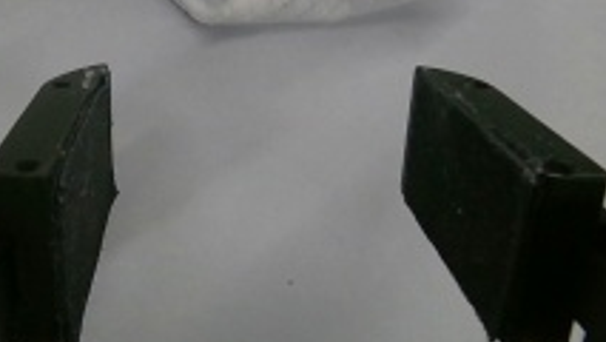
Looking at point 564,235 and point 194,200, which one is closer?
point 564,235

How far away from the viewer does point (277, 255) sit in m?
0.145

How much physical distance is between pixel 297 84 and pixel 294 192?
2.8cm

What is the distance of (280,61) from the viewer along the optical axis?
158 millimetres

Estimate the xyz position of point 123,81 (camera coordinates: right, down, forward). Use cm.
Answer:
(-4.2, -2.1, 13.9)

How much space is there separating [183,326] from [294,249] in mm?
31

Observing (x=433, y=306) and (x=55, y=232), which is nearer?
(x=55, y=232)

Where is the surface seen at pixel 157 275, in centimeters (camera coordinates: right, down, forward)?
(-3.1, 2.2, 13.2)

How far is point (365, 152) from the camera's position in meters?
0.162

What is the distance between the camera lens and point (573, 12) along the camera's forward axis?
8.20 inches

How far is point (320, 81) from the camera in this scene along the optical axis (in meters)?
0.161

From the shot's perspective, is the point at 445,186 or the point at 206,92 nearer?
the point at 445,186

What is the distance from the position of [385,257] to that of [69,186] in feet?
0.319

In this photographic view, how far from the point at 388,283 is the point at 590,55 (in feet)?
0.348

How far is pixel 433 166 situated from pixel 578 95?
0.120 metres

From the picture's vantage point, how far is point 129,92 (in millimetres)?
139

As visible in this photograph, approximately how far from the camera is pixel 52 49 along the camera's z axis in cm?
13.4

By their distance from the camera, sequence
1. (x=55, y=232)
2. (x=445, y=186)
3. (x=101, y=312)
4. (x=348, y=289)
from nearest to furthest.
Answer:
(x=55, y=232)
(x=445, y=186)
(x=101, y=312)
(x=348, y=289)

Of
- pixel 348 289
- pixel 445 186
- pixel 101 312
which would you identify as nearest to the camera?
pixel 445 186

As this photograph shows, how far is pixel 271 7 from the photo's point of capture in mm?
156

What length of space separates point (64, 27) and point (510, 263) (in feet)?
0.352

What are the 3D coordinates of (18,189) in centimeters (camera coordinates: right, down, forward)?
(-3.3, 0.2, 6.7)

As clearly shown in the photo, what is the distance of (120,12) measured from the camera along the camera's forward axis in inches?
5.62
